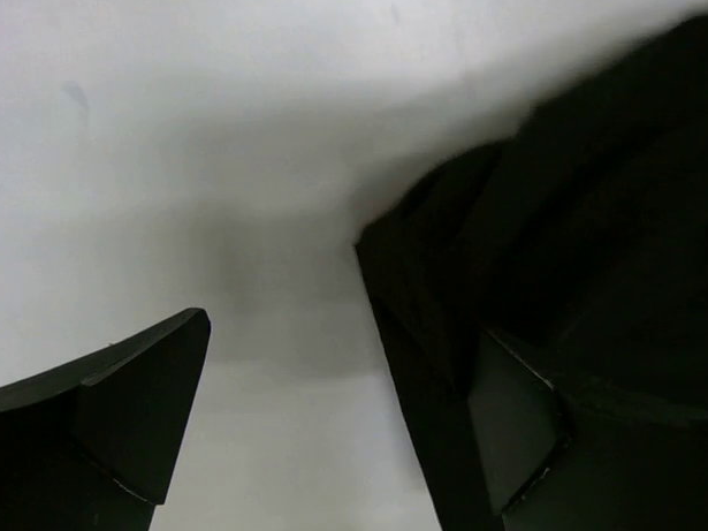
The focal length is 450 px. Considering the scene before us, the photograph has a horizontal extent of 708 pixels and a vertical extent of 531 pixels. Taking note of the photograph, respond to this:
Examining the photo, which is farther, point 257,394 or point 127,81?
point 257,394

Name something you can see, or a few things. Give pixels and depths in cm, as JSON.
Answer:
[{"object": "black trousers", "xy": [585, 218], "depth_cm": 19.4}]

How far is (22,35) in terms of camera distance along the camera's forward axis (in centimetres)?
17.1

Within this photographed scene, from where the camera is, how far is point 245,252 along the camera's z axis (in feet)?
0.710

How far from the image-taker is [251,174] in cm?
20.1

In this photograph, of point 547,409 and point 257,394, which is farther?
point 257,394

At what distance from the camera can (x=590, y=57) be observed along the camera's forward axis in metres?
0.190

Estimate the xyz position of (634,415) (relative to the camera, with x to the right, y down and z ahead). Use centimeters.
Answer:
(4.0, 2.1, 6.4)

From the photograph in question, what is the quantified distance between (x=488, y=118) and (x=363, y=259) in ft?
0.273

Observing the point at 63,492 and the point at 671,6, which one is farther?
the point at 671,6

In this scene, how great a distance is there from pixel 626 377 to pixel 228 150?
0.225 m

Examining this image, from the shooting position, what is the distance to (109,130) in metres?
0.188

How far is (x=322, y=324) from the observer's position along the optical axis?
0.778ft

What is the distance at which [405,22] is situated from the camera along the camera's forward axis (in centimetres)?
17.9

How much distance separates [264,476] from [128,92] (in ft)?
0.757

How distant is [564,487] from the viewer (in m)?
0.076

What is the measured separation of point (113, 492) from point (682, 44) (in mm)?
240

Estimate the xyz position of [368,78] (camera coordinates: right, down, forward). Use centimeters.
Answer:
(0.6, -7.7, 18.7)
